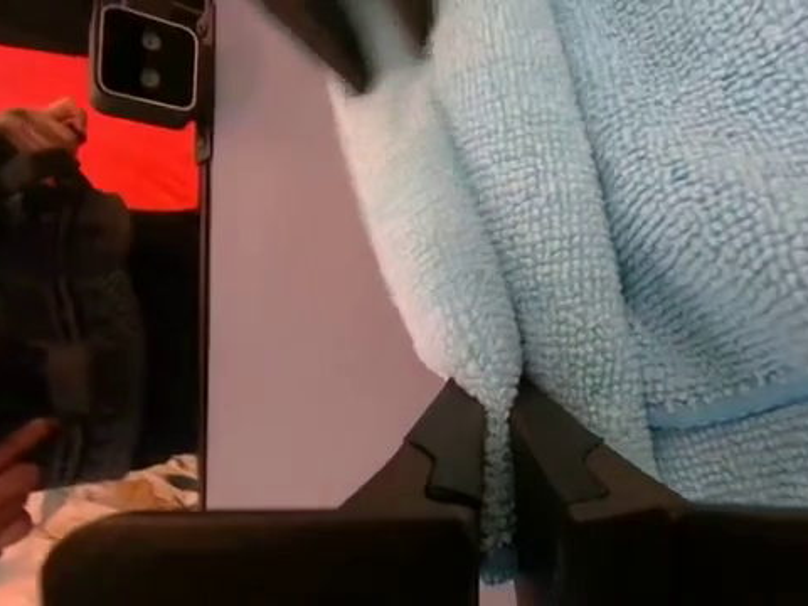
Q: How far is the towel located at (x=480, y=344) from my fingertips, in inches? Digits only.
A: 0.7
